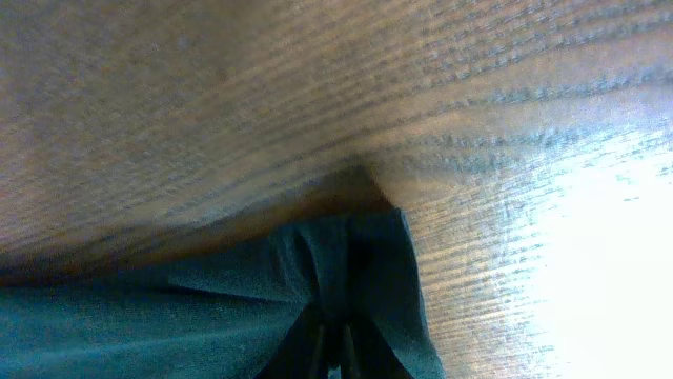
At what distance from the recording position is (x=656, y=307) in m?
0.085

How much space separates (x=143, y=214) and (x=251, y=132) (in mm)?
51

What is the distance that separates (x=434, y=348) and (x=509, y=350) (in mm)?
21

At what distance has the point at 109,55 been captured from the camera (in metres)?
0.102

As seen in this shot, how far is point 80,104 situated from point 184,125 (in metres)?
0.039

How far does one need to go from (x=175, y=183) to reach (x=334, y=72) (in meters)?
0.062

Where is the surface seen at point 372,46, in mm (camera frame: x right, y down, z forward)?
(10, -35, 84)

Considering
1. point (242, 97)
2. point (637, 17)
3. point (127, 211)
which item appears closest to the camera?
point (637, 17)

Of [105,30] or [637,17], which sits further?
[105,30]

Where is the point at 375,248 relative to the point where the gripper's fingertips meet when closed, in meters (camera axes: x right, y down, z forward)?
(0.012, -0.018, 0.002)

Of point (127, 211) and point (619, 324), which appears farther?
point (127, 211)

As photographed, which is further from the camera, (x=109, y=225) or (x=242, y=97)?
(x=109, y=225)

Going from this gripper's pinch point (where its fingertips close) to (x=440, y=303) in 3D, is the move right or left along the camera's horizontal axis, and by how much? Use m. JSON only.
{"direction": "right", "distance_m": 0.031}

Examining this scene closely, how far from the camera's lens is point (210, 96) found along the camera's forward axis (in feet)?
0.322

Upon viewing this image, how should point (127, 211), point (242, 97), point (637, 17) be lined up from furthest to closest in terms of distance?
point (127, 211)
point (242, 97)
point (637, 17)

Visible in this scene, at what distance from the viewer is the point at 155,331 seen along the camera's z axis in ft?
0.404

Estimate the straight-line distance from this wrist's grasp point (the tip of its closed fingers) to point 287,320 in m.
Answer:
0.022

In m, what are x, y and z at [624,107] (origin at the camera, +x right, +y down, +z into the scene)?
(0.065, -0.018, 0.076)

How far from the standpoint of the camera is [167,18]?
0.095m

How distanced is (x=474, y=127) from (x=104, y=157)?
0.115 metres

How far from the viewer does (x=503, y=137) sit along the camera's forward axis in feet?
0.272

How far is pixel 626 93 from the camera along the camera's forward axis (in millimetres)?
75

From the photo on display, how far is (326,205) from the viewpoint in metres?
0.099

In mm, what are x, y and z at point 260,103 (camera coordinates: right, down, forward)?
(-20, -24, 95)

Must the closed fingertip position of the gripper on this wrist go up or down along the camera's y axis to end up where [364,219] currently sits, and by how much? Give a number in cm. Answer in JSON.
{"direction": "up", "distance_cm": 2.6}

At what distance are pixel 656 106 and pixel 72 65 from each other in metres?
0.158

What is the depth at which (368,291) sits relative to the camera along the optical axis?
0.326ft
